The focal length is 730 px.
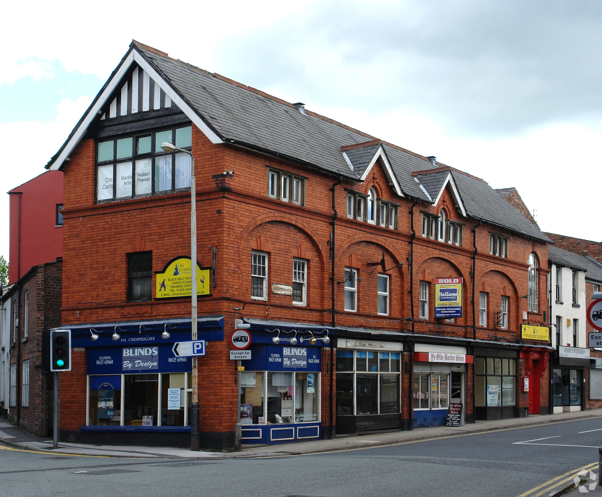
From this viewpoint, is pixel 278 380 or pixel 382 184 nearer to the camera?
pixel 278 380

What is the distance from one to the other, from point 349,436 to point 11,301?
18.4 metres

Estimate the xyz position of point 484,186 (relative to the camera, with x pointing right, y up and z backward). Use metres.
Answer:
(10.53, 3.56, -42.03)

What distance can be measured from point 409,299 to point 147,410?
1225cm

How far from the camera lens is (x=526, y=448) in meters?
21.5

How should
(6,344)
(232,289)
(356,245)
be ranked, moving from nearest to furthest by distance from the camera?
(232,289), (356,245), (6,344)

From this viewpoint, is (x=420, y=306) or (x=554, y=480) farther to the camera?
(x=420, y=306)

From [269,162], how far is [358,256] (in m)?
5.83

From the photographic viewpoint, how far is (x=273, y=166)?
24.7 m

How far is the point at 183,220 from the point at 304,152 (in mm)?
5457

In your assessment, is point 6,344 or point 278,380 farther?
point 6,344

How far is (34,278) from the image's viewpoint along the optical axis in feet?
96.9

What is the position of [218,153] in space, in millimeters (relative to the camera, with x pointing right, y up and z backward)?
(-2596, 2993, -23031)

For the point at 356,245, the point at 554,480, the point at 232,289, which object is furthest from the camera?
the point at 356,245

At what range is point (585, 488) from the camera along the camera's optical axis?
13523mm

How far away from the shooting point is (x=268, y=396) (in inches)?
935

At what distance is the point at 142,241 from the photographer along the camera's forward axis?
2430cm

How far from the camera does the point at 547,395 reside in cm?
4166

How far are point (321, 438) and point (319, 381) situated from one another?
1.94 m

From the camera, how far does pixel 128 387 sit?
24062mm

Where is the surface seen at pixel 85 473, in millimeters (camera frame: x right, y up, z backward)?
(-4584, -4771, -15586)

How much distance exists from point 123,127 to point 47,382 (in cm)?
992

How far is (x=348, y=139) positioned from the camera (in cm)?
3256
